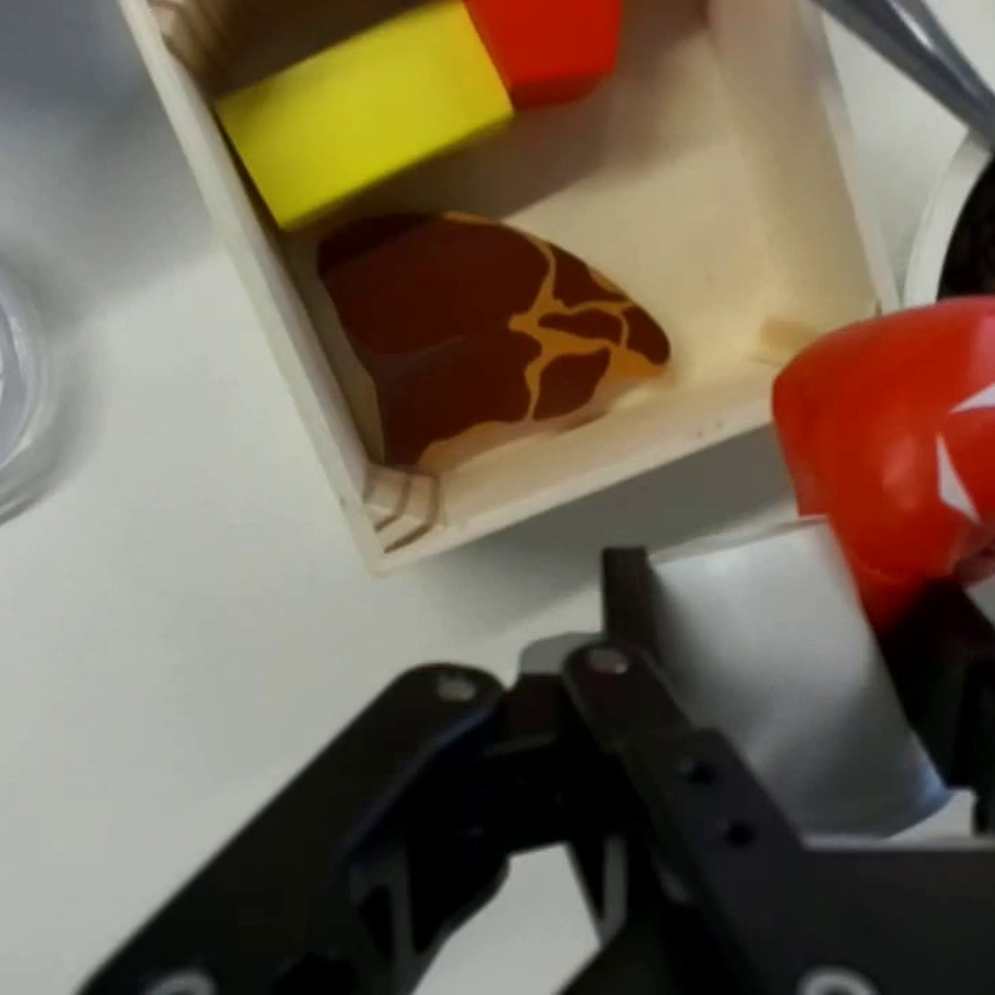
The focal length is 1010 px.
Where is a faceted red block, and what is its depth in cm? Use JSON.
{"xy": [547, 49], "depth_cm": 22.1}
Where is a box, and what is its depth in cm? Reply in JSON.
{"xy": [600, 449], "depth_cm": 23.8}
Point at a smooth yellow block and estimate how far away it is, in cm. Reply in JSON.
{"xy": [365, 111], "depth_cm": 22.5}
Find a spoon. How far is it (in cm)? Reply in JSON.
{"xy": [987, 122], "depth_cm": 22.2}
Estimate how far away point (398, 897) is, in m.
0.099
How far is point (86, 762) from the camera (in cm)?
28.0
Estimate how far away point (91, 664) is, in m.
0.275
